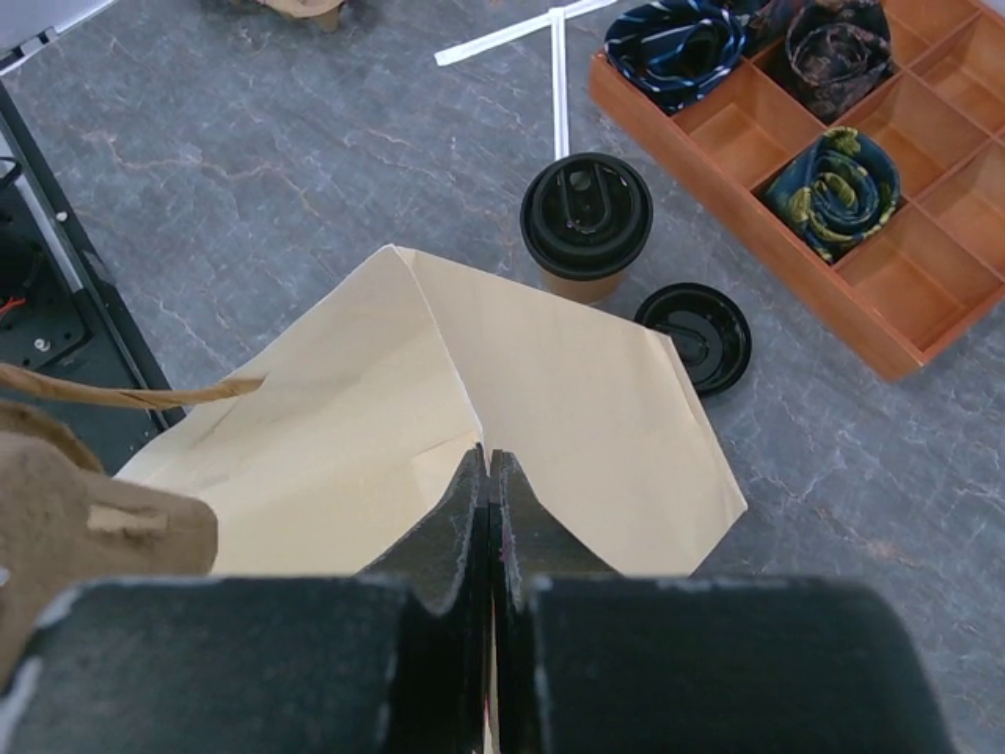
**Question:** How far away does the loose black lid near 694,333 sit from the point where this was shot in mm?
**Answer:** Approx. 475 millimeters.

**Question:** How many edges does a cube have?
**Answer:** Twelve

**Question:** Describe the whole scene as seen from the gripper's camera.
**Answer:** Dark gripper jaws reach over a grey marbled surface, with a tan paper bag in front of them. Beyond the bag are a cup with a black lid, another black lid lying on the surface, and strips of white tape. An orange-brown divided tray at the upper right holds rolled patterned fabrics, and some dark equipment is at the left edge.

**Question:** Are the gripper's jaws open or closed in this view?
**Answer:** Closed, or very nearly

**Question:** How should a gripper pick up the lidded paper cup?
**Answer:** Gently around its sides, keeping it upright

